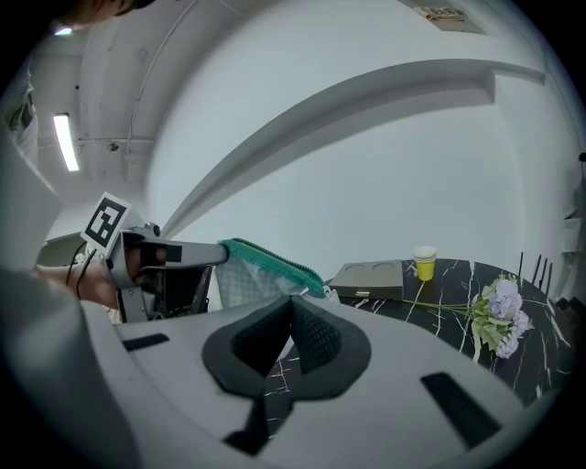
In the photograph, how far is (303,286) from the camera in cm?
18.7

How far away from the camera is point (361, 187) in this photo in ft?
1.824

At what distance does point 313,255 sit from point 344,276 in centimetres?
25.1

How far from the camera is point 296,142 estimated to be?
25.68 inches

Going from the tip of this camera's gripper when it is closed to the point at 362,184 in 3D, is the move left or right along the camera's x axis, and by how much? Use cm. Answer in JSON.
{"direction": "right", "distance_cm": 31.2}

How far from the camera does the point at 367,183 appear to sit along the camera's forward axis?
54.0 centimetres

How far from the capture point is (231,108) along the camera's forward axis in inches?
24.19

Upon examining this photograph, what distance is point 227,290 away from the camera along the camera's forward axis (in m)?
0.176

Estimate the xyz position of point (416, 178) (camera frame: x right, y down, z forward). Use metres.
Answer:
(0.512, -0.214, 0.439)

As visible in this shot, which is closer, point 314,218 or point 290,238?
point 314,218

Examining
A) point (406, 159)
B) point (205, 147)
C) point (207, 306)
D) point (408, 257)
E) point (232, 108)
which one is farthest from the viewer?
point (207, 306)

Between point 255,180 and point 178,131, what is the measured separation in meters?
1.222

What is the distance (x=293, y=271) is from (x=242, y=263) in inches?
2.74

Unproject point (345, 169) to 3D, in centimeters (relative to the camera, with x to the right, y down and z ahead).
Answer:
(24.0, -27.0, 57.2)

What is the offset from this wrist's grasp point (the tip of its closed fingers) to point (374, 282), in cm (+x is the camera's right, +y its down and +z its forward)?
(26.5, 11.2, 27.3)

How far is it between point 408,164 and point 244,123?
0.793 m

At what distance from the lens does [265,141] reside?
0.675m

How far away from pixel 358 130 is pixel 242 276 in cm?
70.8

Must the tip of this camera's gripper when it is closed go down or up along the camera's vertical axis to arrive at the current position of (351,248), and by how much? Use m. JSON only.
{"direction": "down", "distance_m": 0.037}

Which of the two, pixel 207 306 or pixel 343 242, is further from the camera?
pixel 207 306

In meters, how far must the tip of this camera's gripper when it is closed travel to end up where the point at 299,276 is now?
0.078

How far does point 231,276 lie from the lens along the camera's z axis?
17.4 centimetres

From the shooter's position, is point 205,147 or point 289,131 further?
point 205,147

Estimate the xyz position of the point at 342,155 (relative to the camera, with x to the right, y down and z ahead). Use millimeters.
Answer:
(229, -339, 564)

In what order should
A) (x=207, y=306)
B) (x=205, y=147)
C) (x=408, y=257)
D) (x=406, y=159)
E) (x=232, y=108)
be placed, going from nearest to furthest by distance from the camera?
(x=406, y=159) → (x=408, y=257) → (x=232, y=108) → (x=205, y=147) → (x=207, y=306)

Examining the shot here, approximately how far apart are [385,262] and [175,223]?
2355 millimetres

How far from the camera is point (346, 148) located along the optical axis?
21.68 inches
